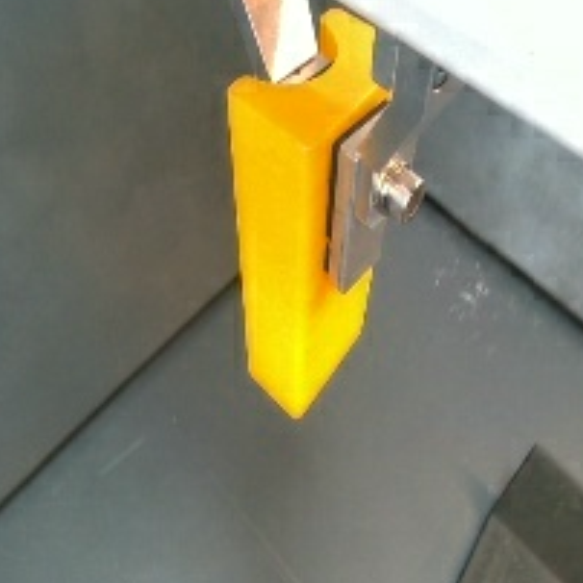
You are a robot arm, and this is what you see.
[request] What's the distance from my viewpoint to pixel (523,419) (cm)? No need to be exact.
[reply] 30cm.
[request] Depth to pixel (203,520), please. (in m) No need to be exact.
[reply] 0.26m.
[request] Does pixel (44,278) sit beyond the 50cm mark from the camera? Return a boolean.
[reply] False
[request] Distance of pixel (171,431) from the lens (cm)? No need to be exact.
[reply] 28cm.
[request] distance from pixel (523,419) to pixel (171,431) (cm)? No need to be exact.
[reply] 24cm.
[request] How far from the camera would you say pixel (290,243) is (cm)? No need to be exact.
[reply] 14cm.
